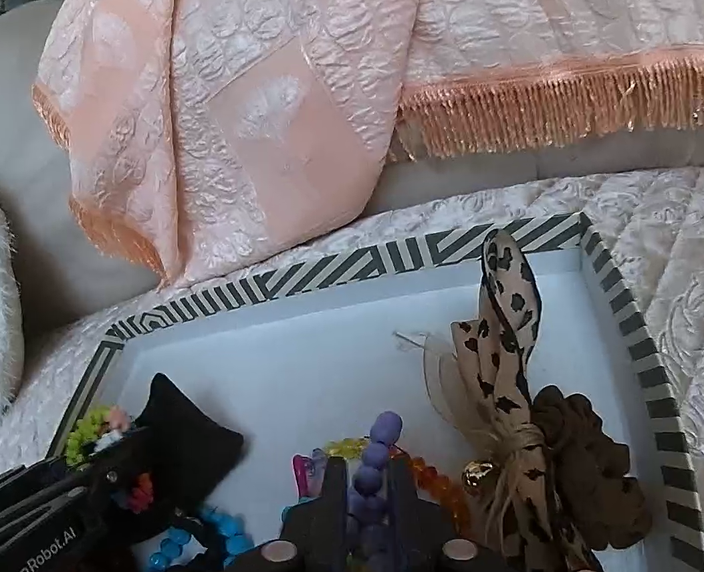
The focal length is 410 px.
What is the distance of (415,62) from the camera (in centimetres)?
23.4

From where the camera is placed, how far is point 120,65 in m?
0.27

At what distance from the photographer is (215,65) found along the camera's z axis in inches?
10.57

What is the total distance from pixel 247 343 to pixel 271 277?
0.156ft

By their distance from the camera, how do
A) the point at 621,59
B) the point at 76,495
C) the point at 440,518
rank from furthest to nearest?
the point at 621,59
the point at 76,495
the point at 440,518

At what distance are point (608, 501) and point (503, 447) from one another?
3.9cm

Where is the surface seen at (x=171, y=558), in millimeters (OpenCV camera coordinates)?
(-84, 119, 143)

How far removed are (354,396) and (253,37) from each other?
249mm

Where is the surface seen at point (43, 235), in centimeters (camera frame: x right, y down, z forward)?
(-38.5, -8.5, 41.4)

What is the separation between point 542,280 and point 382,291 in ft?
0.28

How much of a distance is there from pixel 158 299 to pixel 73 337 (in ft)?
0.60

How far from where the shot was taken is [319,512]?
86 mm

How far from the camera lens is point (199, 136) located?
30.3 cm

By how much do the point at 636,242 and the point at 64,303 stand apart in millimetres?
635

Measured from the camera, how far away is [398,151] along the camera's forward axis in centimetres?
27.5

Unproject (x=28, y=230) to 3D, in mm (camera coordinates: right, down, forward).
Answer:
(-410, -94, 408)

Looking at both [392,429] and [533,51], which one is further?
[533,51]

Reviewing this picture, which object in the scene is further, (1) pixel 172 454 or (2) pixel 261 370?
(2) pixel 261 370

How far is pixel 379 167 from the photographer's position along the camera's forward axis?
274 mm

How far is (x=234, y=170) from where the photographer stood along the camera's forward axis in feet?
1.02

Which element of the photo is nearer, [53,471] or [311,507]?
[311,507]

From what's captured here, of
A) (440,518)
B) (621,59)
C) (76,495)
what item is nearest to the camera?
(440,518)

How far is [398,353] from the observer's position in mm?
199
